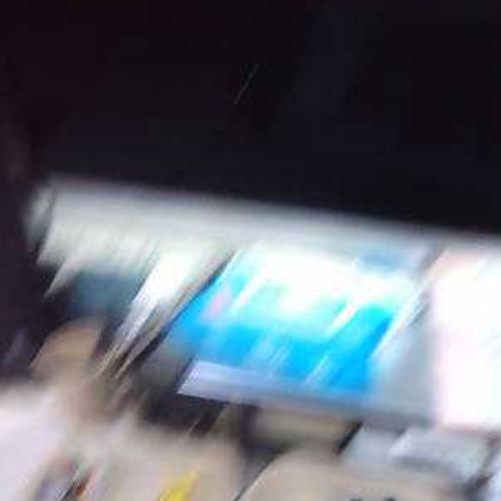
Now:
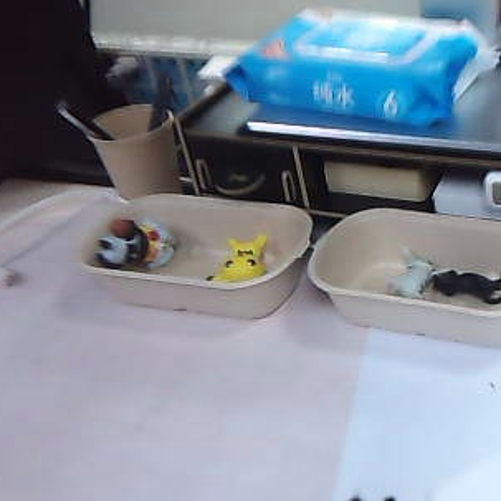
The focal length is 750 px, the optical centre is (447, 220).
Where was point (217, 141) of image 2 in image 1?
[158, 389]
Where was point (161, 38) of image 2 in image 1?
[108, 242]
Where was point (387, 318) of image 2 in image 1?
out of view
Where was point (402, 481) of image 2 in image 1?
out of view
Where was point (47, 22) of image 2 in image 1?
[5, 268]
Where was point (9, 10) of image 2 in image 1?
out of view
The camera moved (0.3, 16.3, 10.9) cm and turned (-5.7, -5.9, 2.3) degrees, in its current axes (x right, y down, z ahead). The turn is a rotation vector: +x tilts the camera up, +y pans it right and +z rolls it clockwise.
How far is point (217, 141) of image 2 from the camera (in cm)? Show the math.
Same point in image 1: (158, 389)
Lens distortion: small
Corrected for the turn = (158, 389) rotated by (5.7, 5.9, -2.3) degrees = (253, 317)
Parallax in y = 317 - 141 = 176 px
Pixels from centre = 317 - 220 = 97 px
Depth = (focal length × move down - pixels from centre × move ahead) / parallax = (750 × 16.3 - 97 × 10.9) / 176 = (12225 - 1057.3) / 176 = 11167.7 / 176 = 63.5 cm
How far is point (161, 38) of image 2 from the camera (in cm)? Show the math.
Same point in image 1: (108, 242)
Lens distortion: small
Corrected for the turn = (108, 242) rotated by (5.7, 5.9, -2.3) degrees = (197, 179)
Parallax in y = 179 - 38 = 141 px
Pixels from centre = 179 - 220 = -41 px
Depth = (focal length × move down - pixels from centre × move ahead) / parallax = (750 × 16.3 - (-41) × 10.9) / 141 = (12225 - (-446.9)) / 141 = 12671.9 / 141 = 89.9 cm
